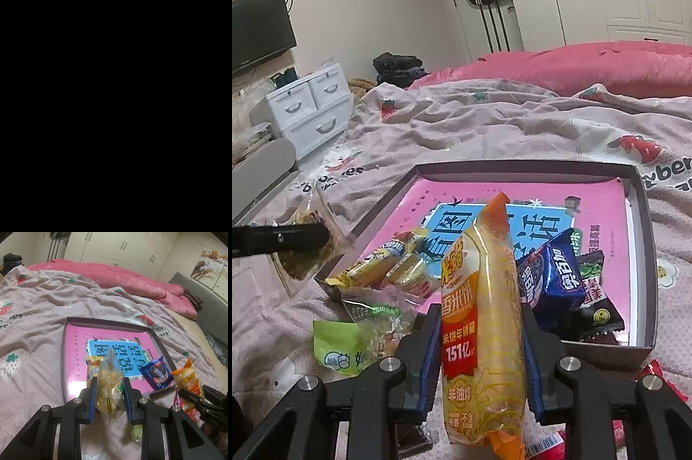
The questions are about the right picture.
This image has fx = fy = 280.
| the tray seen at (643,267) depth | 19.0 centimetres |
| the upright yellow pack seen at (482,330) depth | 9.3 centimetres |
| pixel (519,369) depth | 8.4 centimetres |
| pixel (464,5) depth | 249.4 centimetres |
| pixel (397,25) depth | 204.2 centimetres |
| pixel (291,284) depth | 18.1 centimetres |
